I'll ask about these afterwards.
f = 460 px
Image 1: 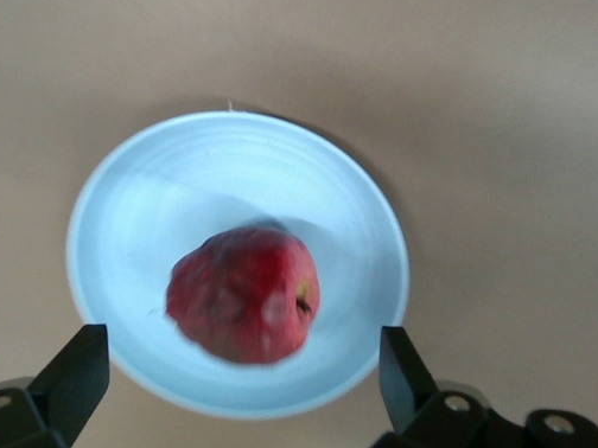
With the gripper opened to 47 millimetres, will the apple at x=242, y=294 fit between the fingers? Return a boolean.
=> False
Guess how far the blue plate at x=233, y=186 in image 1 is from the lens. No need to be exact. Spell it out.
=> Two hundred seventy-six millimetres
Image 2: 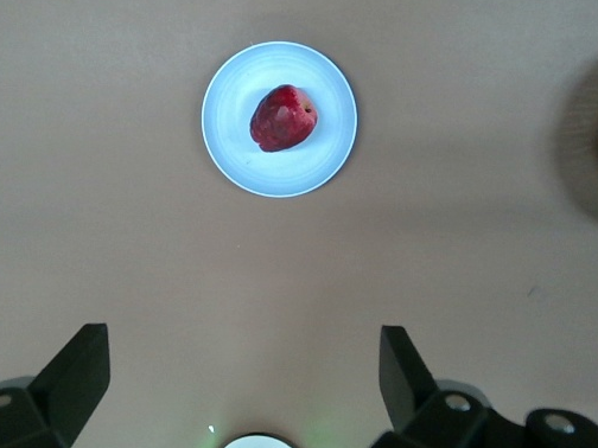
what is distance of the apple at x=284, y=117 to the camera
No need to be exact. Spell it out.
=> Five hundred thirty-five millimetres
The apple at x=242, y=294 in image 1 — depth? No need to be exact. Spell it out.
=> Two hundred seventeen millimetres
